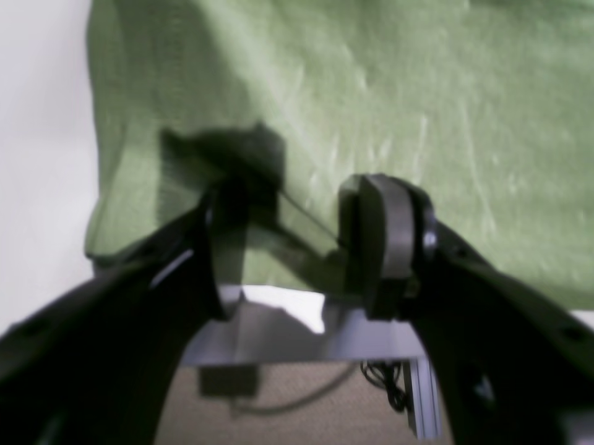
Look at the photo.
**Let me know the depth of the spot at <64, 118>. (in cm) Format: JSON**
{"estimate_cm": 11.4}

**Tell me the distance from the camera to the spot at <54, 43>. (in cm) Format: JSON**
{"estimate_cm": 10.9}

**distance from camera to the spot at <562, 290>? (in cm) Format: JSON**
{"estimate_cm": 12.4}

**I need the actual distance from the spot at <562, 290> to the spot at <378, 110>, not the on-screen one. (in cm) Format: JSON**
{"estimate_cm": 9.9}

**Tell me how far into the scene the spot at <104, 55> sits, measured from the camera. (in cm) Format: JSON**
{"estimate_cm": 10.9}

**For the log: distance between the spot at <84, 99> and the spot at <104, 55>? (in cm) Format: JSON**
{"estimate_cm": 1.6}

